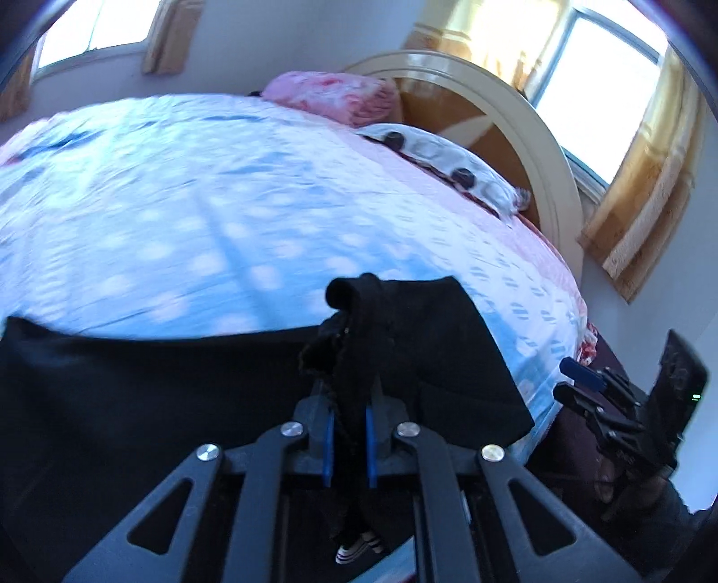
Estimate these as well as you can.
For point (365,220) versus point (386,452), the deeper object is point (365,220).
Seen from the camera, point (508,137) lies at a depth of 82.4 centimetres.
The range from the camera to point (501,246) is 45.6 centimetres.
